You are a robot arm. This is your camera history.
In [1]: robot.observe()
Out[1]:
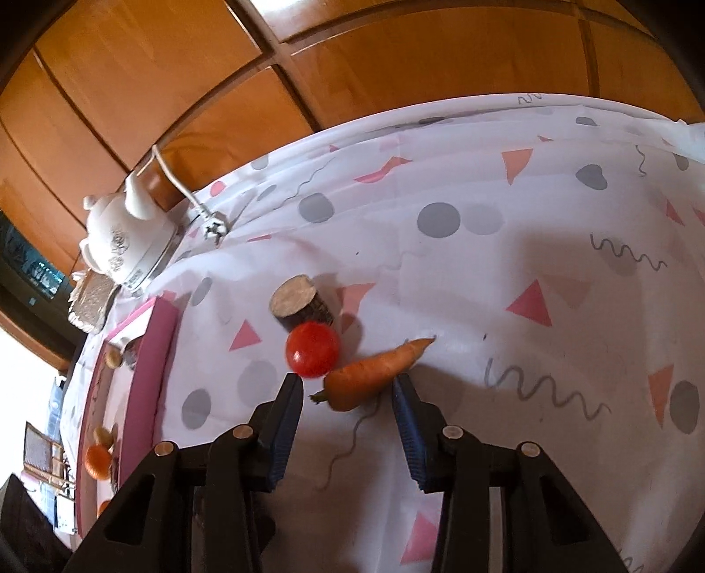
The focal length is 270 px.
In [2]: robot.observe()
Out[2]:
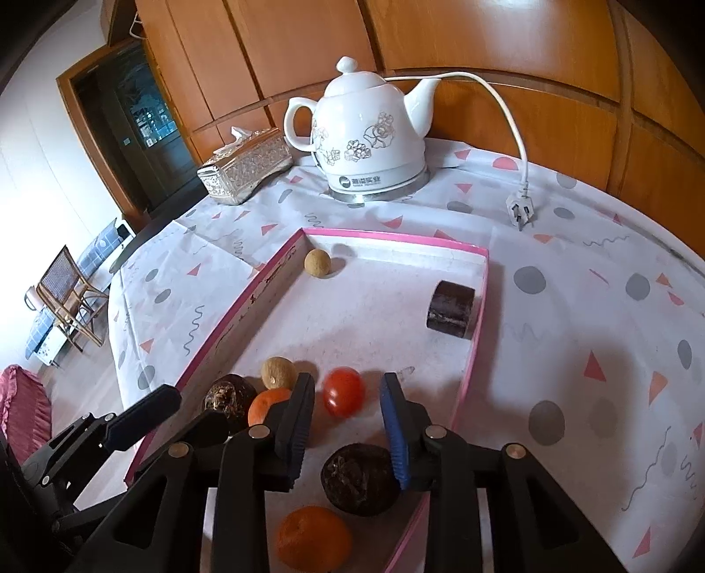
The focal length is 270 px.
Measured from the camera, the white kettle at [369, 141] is 27 cm away.
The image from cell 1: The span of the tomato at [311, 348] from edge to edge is 3 cm.
